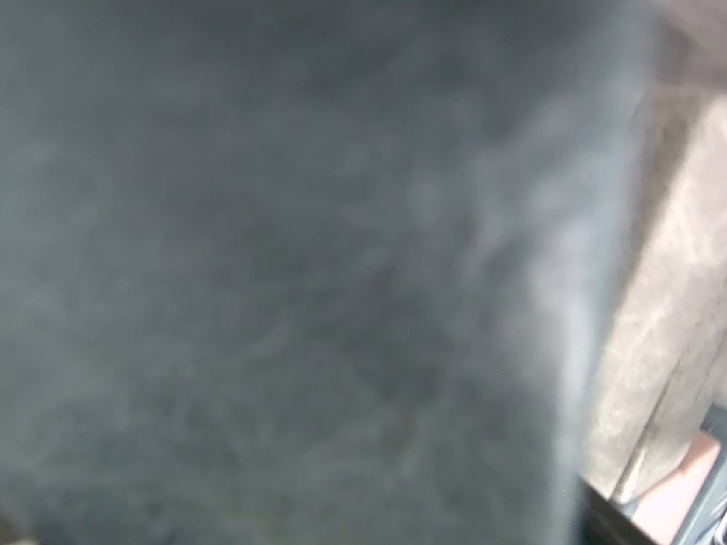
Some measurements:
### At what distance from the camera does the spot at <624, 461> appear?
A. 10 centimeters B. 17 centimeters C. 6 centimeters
B

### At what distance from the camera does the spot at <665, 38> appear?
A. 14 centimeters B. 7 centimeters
A

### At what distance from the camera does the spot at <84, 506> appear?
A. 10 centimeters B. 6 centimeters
B

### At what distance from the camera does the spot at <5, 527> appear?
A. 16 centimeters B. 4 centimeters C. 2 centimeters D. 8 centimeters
D

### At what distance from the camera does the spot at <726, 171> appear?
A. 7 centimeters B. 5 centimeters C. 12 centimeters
C

